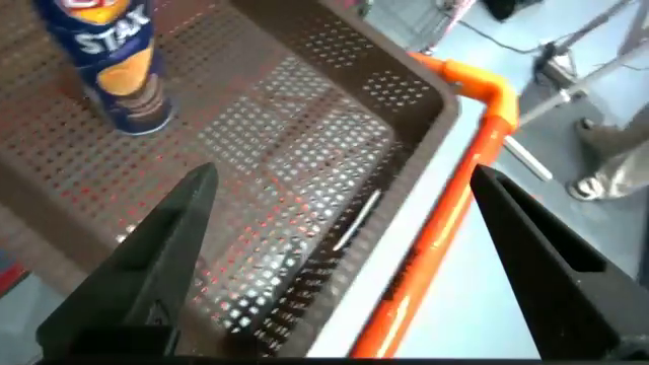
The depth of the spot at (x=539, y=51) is 80.1 inches.
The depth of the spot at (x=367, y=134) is 16.0 inches.
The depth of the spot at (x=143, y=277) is 2.8 inches.
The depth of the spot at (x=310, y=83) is 16.4 inches.
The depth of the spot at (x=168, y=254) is 3.2 inches.
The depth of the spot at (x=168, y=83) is 14.5 inches.
